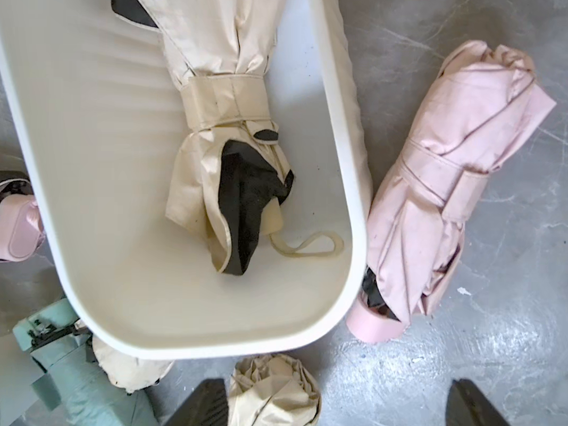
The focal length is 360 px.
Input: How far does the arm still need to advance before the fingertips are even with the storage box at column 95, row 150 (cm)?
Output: about 13.3 centimetres
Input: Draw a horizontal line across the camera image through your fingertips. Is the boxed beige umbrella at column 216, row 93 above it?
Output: yes
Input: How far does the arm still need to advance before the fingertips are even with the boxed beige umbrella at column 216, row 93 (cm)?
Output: about 17.2 centimetres
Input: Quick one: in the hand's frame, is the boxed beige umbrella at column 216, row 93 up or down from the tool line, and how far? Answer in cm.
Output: up: 3.9 centimetres
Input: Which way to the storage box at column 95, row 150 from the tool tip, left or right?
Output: left
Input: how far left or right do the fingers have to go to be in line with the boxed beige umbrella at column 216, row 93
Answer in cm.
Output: left: 7.5 centimetres
